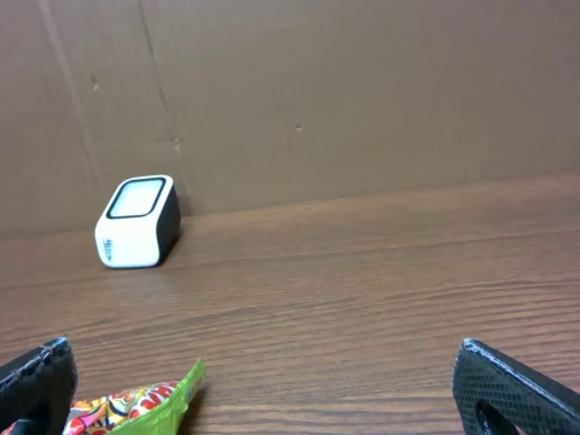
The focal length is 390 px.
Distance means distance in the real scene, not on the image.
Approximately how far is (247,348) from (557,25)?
57.0cm

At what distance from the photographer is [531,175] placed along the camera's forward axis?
614 millimetres

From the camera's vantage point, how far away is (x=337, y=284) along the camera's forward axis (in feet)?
1.41

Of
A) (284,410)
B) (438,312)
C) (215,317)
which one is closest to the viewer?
(284,410)

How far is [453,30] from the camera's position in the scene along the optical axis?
1.765ft

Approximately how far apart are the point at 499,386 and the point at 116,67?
0.61 m

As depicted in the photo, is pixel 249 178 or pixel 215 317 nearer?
pixel 215 317

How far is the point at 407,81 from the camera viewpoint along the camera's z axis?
1.856 ft

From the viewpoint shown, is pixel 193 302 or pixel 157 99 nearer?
pixel 193 302

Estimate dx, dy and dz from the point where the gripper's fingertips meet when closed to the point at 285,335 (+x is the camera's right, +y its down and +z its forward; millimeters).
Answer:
(2, 75, 271)

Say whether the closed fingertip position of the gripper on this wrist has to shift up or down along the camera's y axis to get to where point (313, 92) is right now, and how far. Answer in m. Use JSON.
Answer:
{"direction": "up", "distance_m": 0.216}

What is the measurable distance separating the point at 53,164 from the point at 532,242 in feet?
2.26

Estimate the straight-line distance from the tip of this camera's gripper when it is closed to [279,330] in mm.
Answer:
288

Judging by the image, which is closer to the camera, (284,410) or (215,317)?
(284,410)

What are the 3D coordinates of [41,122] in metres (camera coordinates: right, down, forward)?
(-0.393, -0.150, 0.588)

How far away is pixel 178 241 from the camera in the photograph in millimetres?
571

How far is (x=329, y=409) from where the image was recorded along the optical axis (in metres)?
0.29

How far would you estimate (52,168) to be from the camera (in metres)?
0.62

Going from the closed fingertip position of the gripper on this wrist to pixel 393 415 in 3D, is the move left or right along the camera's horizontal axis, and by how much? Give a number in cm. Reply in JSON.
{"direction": "right", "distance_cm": 7.9}

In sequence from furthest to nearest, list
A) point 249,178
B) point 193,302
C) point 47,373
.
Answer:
point 249,178 → point 193,302 → point 47,373

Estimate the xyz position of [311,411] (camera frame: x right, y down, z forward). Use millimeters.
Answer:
(15, 143, 291)

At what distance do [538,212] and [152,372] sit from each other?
489 millimetres

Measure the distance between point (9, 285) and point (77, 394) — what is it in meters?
0.28

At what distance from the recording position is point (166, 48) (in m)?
0.55

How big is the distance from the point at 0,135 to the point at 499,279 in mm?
729

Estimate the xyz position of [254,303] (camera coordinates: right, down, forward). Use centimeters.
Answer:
(-3.9, 9.1, 41.5)

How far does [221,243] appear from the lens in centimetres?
54.6
